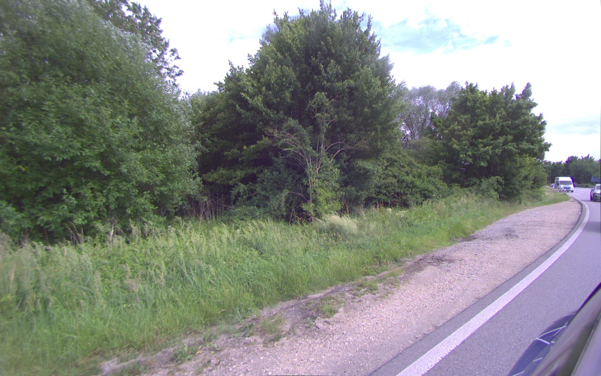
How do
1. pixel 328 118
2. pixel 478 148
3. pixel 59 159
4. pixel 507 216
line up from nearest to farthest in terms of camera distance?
pixel 59 159
pixel 328 118
pixel 507 216
pixel 478 148

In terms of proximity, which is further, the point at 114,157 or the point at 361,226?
the point at 361,226

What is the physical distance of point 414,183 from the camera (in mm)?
19076

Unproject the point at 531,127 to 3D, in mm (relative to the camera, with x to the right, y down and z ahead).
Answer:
(17704, -4129, 23354)

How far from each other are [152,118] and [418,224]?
29.4 feet

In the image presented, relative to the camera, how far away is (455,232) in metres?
10.9

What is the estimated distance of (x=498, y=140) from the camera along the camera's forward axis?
22984 millimetres

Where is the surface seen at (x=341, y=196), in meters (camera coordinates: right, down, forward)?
(1.83, 0.50, 12.81)

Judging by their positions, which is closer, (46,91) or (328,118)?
(46,91)

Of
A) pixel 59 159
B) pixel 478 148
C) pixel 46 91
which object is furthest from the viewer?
pixel 478 148

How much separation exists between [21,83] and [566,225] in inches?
710

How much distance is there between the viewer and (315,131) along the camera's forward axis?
14.7 meters

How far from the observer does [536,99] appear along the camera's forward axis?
80.2 feet

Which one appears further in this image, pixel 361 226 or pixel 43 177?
pixel 361 226

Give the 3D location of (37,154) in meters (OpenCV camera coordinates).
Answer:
(-5.18, -0.57, 6.21)

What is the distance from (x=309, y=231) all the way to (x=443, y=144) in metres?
22.7

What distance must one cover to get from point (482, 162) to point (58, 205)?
25113 millimetres

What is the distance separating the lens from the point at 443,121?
3317 centimetres

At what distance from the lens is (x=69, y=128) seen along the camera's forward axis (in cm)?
624

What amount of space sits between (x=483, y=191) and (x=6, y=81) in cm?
2530

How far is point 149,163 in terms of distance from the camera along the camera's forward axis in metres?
8.21

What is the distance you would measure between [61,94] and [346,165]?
381 inches

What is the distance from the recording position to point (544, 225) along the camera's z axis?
41.8ft
